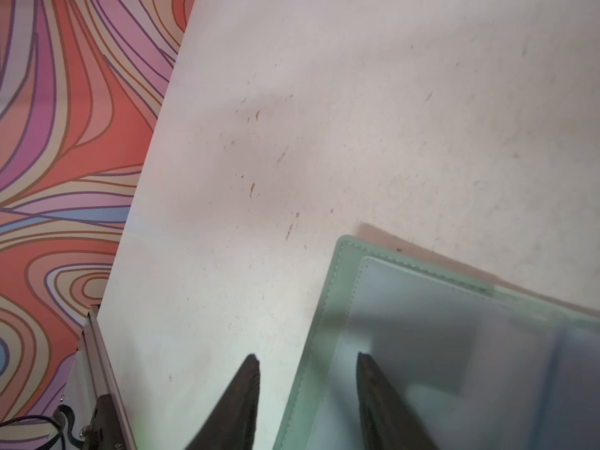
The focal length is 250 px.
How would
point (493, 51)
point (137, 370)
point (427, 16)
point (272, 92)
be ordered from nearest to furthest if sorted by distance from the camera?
point (493, 51) → point (427, 16) → point (272, 92) → point (137, 370)

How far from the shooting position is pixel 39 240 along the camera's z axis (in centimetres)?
39.4

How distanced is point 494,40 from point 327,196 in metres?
0.095

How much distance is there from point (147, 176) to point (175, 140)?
3.61 inches

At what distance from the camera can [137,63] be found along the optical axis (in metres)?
0.441

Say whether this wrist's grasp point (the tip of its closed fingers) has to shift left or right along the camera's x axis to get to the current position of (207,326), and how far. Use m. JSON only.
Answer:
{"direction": "left", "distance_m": 0.072}

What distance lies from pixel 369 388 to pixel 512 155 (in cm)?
9.1

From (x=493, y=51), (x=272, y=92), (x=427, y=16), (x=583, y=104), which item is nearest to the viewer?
(x=583, y=104)

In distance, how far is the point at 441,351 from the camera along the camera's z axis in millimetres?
89

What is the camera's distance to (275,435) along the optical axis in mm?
133

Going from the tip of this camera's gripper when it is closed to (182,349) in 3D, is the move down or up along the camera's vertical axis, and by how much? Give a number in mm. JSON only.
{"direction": "down", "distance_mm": 47}

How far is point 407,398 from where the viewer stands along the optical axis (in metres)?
0.093

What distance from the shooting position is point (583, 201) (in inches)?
2.95

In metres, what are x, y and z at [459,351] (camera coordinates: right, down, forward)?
(0.055, 0.041, 0.085)

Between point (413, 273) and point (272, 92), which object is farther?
point (272, 92)

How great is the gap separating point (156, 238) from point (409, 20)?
0.315m

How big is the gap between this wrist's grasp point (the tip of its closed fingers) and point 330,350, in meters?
0.027

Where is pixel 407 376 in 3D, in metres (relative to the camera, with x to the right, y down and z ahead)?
(0.041, 0.054, 0.094)

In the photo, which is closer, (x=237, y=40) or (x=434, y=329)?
(x=434, y=329)

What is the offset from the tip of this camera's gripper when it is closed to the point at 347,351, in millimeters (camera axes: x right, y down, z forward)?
(21, 3, 18)

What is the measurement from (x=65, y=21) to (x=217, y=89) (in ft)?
0.989

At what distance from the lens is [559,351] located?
0.071m

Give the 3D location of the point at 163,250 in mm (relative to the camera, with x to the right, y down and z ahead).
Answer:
(-154, 27, 288)

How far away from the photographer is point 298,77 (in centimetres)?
18.7

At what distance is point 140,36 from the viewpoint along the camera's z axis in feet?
1.432

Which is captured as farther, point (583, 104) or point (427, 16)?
point (427, 16)

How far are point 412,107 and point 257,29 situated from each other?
0.208m
